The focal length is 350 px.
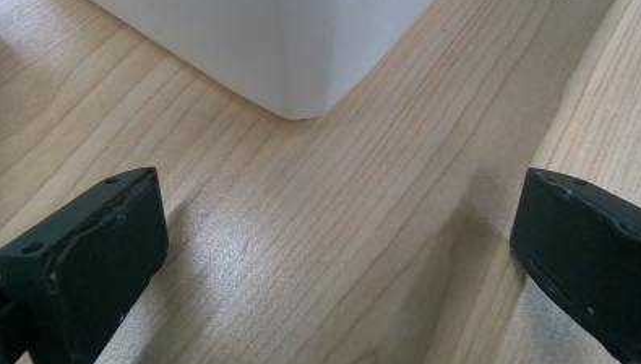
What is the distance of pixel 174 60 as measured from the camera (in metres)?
0.121

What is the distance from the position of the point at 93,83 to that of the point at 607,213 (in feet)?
0.471

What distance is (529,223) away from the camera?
3.18 inches

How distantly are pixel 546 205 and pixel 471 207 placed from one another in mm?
28

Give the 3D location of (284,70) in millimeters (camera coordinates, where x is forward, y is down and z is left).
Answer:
(79, -25, 8)

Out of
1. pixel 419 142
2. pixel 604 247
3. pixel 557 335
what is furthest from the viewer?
pixel 419 142

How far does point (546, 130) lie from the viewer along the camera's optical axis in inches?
4.48

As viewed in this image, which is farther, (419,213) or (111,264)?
(419,213)

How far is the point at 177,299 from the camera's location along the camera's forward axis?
9.0 centimetres

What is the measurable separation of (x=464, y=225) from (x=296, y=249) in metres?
0.048

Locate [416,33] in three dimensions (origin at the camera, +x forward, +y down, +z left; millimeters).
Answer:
(129, -54, -35)

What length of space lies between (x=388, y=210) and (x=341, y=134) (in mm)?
28

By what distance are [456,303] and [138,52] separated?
0.129 meters

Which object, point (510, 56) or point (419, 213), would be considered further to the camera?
point (510, 56)

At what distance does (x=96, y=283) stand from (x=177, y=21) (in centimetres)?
6.5

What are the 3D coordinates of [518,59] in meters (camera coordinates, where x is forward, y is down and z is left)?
(0.125, -0.043, -0.070)

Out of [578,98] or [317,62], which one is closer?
[317,62]

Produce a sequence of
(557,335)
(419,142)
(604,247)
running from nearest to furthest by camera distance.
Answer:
(604,247)
(557,335)
(419,142)

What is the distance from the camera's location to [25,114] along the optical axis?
0.111 m

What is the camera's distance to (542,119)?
115 millimetres

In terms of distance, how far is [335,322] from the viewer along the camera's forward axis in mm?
89

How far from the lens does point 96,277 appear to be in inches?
2.41

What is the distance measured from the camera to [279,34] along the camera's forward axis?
0.070 metres
